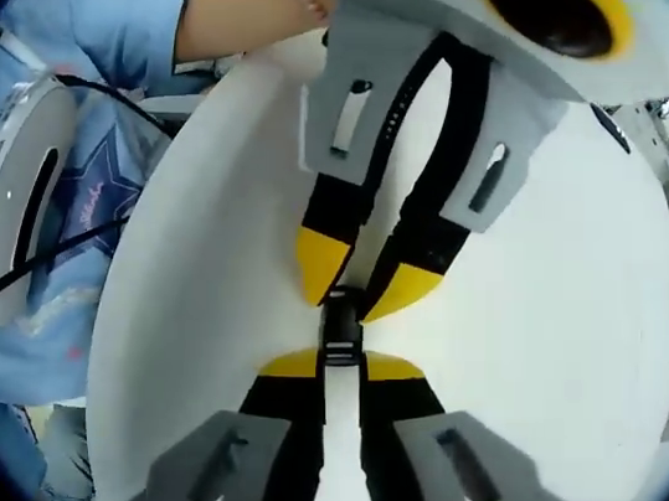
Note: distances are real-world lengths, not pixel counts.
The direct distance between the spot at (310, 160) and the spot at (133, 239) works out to 5 inches.
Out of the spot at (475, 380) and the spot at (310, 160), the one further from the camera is the spot at (475, 380).
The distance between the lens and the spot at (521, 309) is 6 inches.
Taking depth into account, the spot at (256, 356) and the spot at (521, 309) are 7 inches apart.
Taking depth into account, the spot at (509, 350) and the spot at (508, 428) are 2 inches apart.
